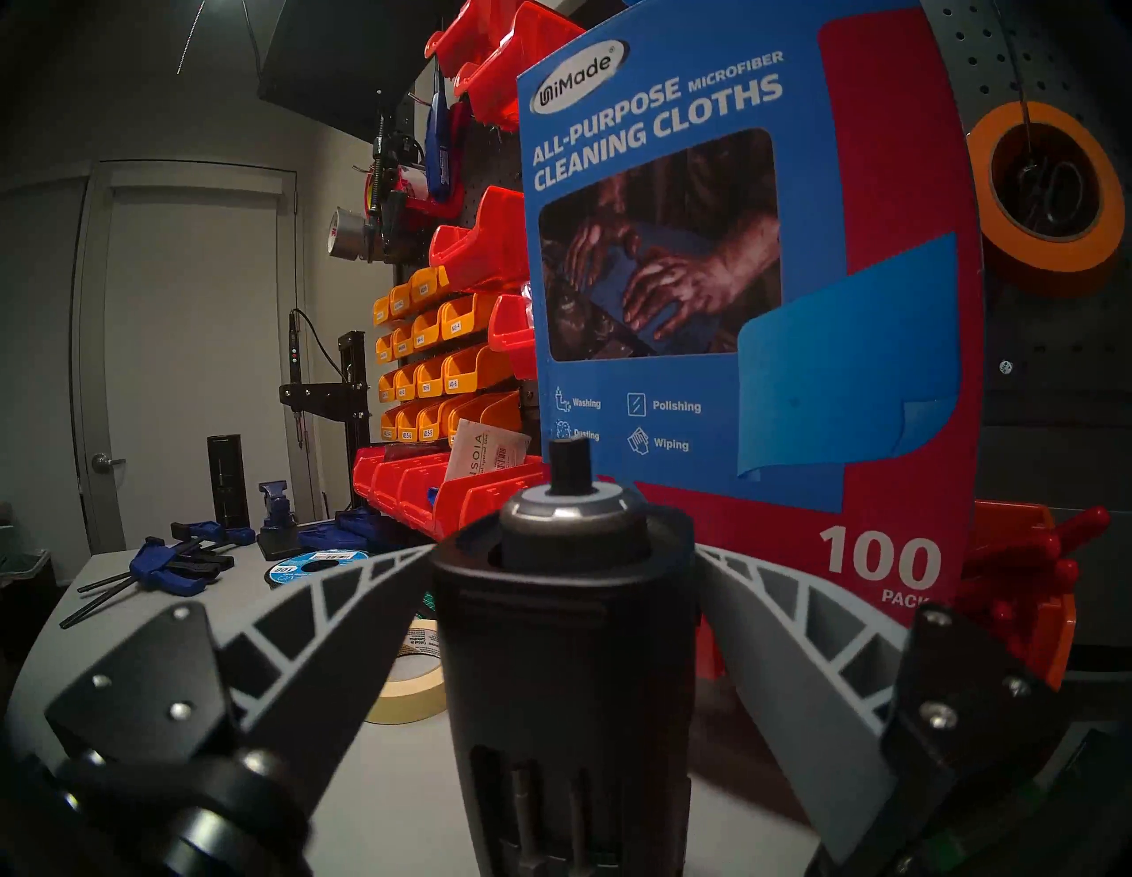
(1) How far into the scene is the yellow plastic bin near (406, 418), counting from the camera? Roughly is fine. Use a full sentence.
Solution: The yellow plastic bin near (406, 418) lies at roughly 76 cm from the camera.
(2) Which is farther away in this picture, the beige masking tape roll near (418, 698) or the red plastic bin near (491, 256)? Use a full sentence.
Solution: Between the beige masking tape roll near (418, 698) and the red plastic bin near (491, 256), the greater distance from the camera belongs to the red plastic bin.
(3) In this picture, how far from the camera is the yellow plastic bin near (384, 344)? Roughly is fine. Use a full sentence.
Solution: Measured from the camera, the yellow plastic bin near (384, 344) is 83 cm away.
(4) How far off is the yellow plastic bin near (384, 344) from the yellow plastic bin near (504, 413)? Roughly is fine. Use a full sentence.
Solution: The distance from the yellow plastic bin near (504, 413) to the yellow plastic bin near (384, 344) is 40 cm.
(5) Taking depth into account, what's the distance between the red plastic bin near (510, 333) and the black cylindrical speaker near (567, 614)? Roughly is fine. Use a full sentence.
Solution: The segment joining the red plastic bin near (510, 333) and the black cylindrical speaker near (567, 614) has a length of 30 cm.
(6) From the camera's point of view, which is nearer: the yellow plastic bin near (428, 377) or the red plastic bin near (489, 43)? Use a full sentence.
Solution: Of the yellow plastic bin near (428, 377) and the red plastic bin near (489, 43), the lower depth value goes to the red plastic bin.
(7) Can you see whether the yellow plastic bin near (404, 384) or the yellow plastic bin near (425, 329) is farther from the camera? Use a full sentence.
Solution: Measured from the camera, the farther of the yellow plastic bin near (404, 384) and the yellow plastic bin near (425, 329) is the yellow plastic bin near (404, 384).
